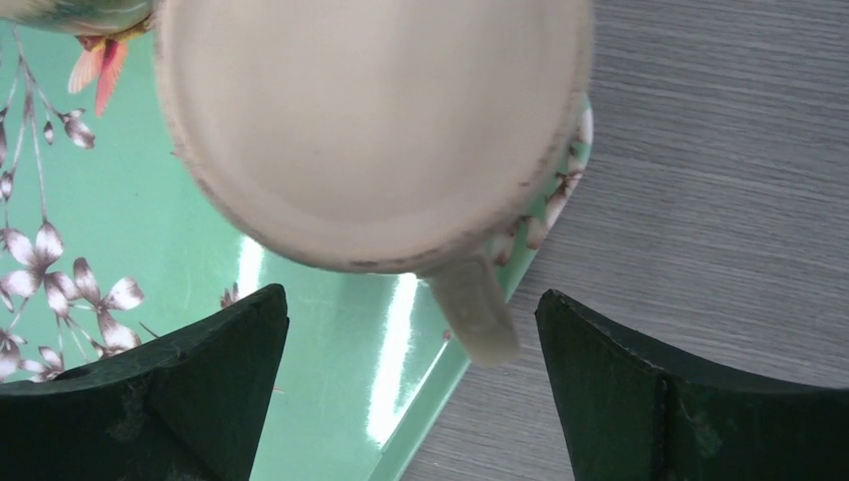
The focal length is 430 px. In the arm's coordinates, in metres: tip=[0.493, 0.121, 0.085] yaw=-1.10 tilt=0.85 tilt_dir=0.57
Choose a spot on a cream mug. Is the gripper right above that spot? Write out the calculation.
Cream mug: at (372, 117)
Where the gripper would land: (427, 278)
Error right in the image ≈ -0.001 m
Error up in the image ≈ 0.047 m
Image right, in the arm's axes = (cos(yaw), sin(yaw)) = (cos(-1.10), sin(-1.10)) = (0.454, -0.891)
Image up, in the arm's axes = (-sin(yaw), cos(yaw)) = (0.891, 0.454)
Move = error right × image right + error up × image up = -0.001 × (0.454, -0.891) + 0.047 × (0.891, 0.454) = (0.041, 0.022) m
Target = tip + move = (0.493, 0.121) + (0.041, 0.022) = (0.534, 0.143) m
Length of the move = √(0.041² + 0.022²) = 0.047 m
Lined up (within 0.02 m)? 0.047 ≥ 0.02, so no
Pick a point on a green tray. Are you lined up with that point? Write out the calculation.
Green tray: at (113, 219)
Where the gripper would land: (427, 278)
Error right in the image ≈ -0.169 m
Error up in the image ≈ 0.030 m
Image right, in the arm's axes = (cos(yaw), sin(yaw)) = (cos(-1.10), sin(-1.10)) = (0.454, -0.891)
Image up, in the arm's axes = (-sin(yaw), cos(yaw)) = (0.891, 0.454)
Move = error right × image right + error up × image up = -0.169 × (0.454, -0.891) + 0.030 × (0.891, 0.454) = (-0.050, 0.164) m
Target = tip + move = (0.493, 0.121) + (-0.050, 0.164) = (0.443, 0.285) m
Length of the move = √((-0.050)² + 0.164²) = 0.171 m
Lined up (within 0.02 m)? 0.171 ≥ 0.02, so no
